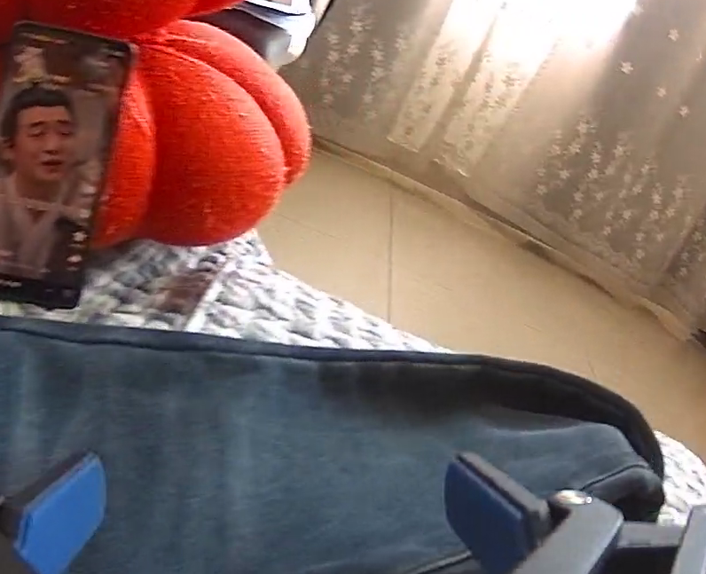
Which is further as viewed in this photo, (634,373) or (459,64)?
(459,64)

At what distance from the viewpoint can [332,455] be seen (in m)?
0.341

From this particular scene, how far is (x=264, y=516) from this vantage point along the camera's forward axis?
28.8 cm

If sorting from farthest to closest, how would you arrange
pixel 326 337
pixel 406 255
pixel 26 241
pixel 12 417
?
pixel 406 255 > pixel 326 337 > pixel 26 241 > pixel 12 417

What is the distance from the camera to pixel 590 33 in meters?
1.850

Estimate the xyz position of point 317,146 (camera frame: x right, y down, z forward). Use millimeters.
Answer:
(-109, -445, 2075)

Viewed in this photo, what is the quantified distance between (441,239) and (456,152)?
1.144 ft

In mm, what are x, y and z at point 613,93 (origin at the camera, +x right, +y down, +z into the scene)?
(832, -605, 1918)

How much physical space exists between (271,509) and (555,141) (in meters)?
1.941

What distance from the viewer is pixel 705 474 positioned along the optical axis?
0.549 m

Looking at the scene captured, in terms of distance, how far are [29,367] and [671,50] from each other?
2.088 m

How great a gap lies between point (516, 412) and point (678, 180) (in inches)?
76.84

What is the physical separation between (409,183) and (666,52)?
95.7 cm

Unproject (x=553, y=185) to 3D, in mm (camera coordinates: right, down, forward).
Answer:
(658, -329, 2085)

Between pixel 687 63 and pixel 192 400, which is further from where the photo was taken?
pixel 687 63

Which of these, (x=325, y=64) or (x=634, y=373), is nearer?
(x=634, y=373)

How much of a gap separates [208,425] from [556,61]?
1903mm

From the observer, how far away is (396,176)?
2.119 metres

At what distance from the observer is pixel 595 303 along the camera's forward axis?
2048 millimetres

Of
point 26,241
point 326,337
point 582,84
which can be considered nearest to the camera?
point 26,241

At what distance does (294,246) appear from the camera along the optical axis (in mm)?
1474

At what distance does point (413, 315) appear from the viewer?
4.745ft

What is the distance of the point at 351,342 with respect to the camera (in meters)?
0.464
